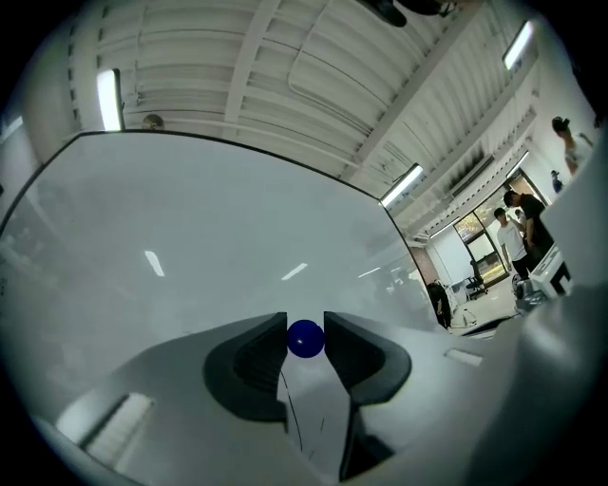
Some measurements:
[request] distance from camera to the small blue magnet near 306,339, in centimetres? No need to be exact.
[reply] ~9 centimetres
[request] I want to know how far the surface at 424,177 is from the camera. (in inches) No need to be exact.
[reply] ~80 inches
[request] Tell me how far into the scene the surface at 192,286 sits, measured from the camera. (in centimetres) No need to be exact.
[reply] ~12 centimetres
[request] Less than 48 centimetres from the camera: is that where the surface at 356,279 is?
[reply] Yes
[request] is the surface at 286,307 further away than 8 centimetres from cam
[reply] Yes
